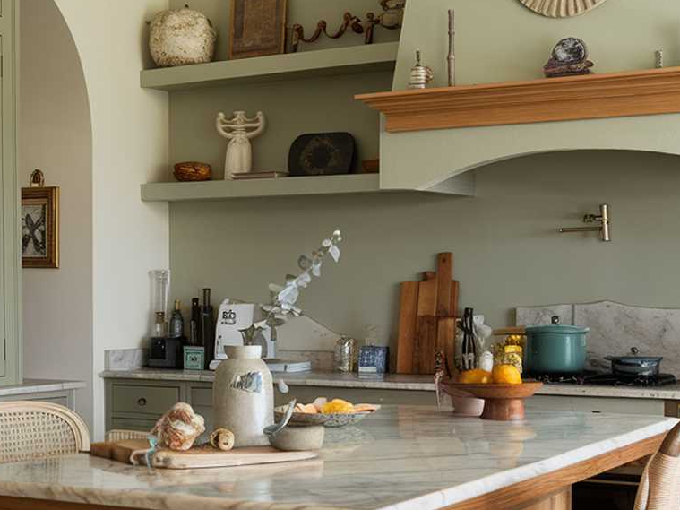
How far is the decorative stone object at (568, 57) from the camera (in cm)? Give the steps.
Edge pixels: (544, 64), (593, 64)
Physical span ~ 17.5 cm
Apparent span = 593 - 544 = 49 px
Focal length ~ 1280 px
Distance from the camera = focal length * physical span / apparent span = 1280 * 17.5 / 49 = 457.1 cm
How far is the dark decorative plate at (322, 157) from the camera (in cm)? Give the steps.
Edge pixels: (287, 156), (358, 154)
Physical span ~ 30.8 cm
Apparent span = sqrt((358 - 287)**2 + (156 - 154)**2) = 71 px
Distance from the camera = focal length * physical span / apparent span = 1280 * 30.8 / 71 = 555.3 cm
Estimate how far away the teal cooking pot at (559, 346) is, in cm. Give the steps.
Edge pixels: (525, 349), (587, 349)
Physical span ~ 23.8 cm
Apparent span = 587 - 525 = 62 px
Distance from the camera = focal length * physical span / apparent span = 1280 * 23.8 / 62 = 491.4 cm
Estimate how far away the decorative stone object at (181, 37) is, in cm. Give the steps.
Edge pixels: (147, 36), (216, 36)
Physical span ~ 31.2 cm
Apparent span = 216 - 147 = 69 px
Distance from the camera = focal length * physical span / apparent span = 1280 * 31.2 / 69 = 578.8 cm
